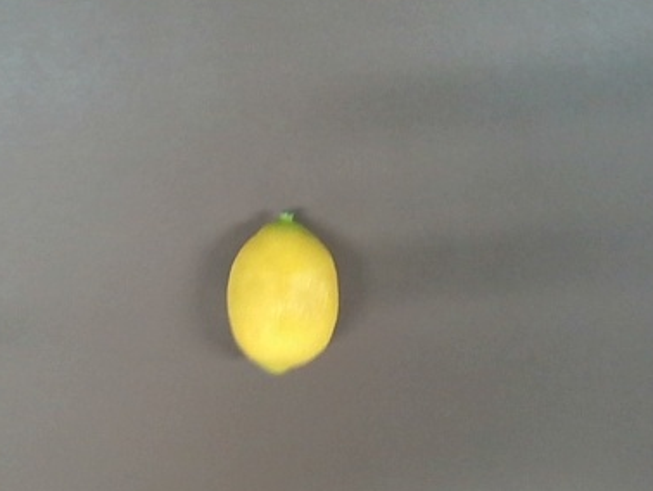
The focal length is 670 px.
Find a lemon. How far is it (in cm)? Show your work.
Location: (282, 289)
Edges: (237, 344), (329, 252)
Size in pixels = √((329 - 237)² + (344 - 252)²) = 130 px
True size ≈ 7.3 cm
Distance from the camera = focal length · true size / size in pixels = 670 · 7.3 / 130 = 37.6 cm
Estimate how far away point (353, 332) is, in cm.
42.2
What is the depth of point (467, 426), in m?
0.45
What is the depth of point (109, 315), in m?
0.42
